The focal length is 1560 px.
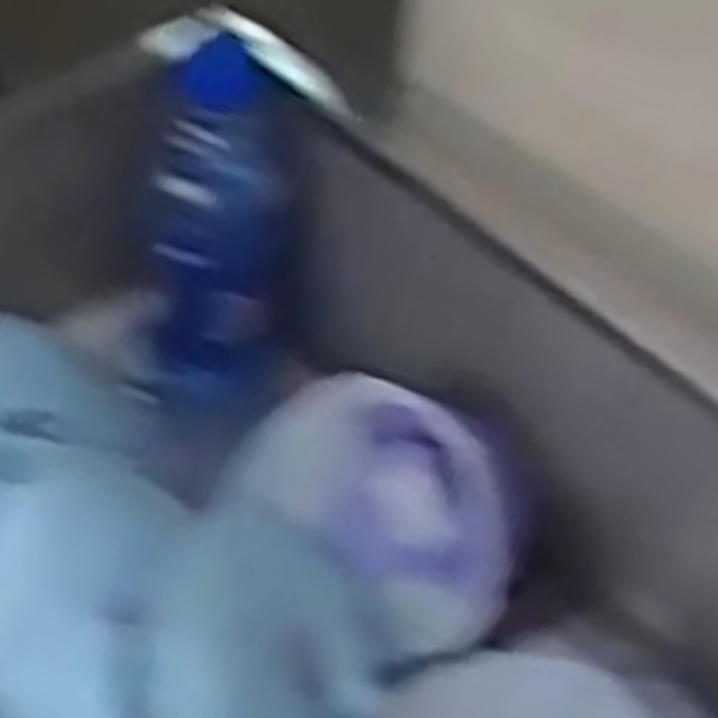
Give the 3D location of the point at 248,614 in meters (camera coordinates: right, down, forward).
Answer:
(-0.049, 0.114, 0.687)

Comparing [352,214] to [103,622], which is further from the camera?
[352,214]

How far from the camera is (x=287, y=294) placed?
843mm

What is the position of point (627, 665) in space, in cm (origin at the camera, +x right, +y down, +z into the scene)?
(13.3, 15.3, 78.2)

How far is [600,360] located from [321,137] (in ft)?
0.625

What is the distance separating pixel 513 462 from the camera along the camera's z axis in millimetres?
789

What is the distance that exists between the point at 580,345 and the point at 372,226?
0.146m

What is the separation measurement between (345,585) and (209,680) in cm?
10.7

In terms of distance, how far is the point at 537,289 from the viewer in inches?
27.43

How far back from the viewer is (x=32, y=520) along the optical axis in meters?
0.687

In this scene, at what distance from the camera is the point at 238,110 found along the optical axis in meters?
0.790

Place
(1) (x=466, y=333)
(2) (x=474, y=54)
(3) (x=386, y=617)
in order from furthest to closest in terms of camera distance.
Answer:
(2) (x=474, y=54) → (1) (x=466, y=333) → (3) (x=386, y=617)

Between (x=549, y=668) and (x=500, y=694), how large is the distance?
3.0 centimetres

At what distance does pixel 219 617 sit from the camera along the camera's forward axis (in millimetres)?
679

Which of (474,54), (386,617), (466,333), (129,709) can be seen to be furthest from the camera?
(474,54)

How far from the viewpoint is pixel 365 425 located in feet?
2.547

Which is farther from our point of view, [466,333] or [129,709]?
[466,333]

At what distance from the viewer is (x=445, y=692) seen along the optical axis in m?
0.727

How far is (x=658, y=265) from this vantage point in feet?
2.591

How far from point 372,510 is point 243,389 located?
0.164 meters

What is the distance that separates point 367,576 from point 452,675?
63 millimetres

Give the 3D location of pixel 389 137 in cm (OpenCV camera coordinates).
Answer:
(1.5, -11.8, 85.4)

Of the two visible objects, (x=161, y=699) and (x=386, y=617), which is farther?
(x=386, y=617)
